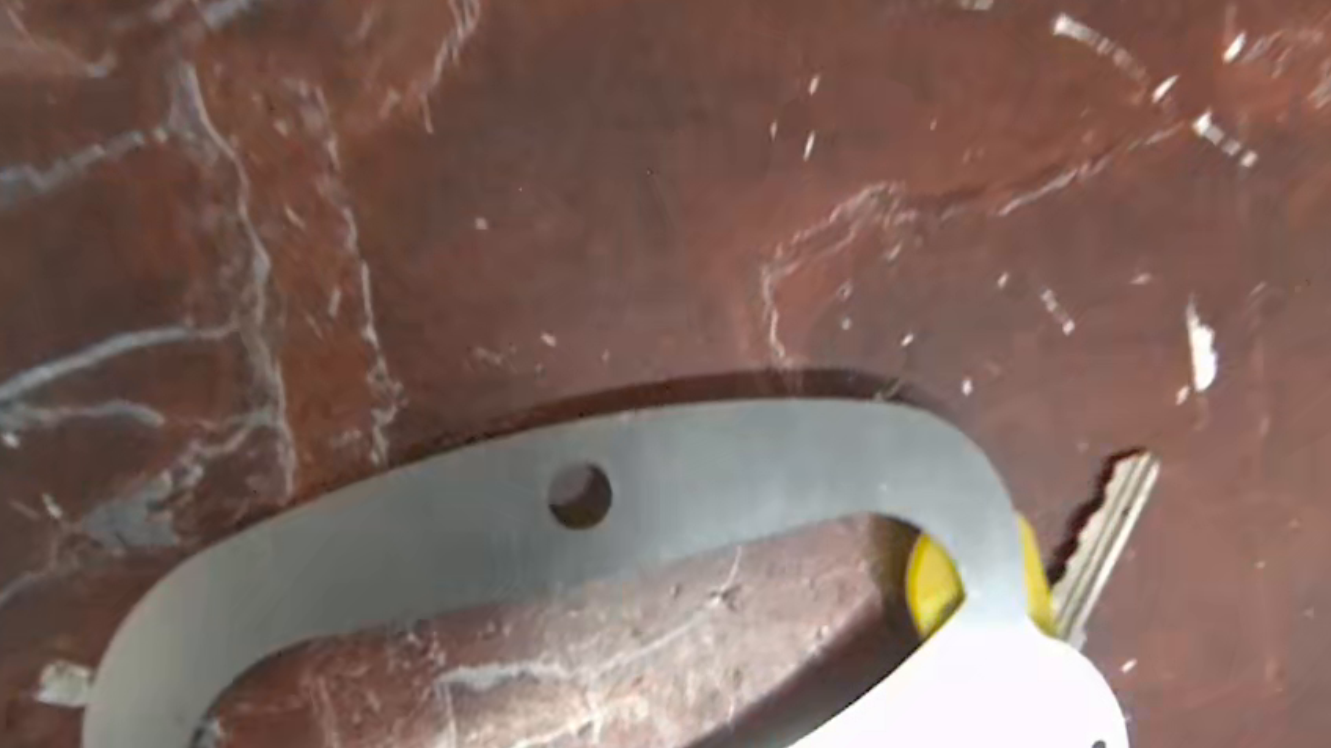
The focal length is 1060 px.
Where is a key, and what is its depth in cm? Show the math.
Location: (1130, 475)
Edges: (1058, 635), (1143, 451)
Size in pixels = √((1143 - 1058)² + (635 - 451)²) = 203 px
True size ≈ 3.1 cm
Distance from the camera = focal length · true size / size in pixels = 1060 · 3.1 / 203 = 16.2 cm
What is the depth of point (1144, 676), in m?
0.176
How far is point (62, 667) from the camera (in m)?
0.122
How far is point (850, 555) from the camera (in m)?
0.155
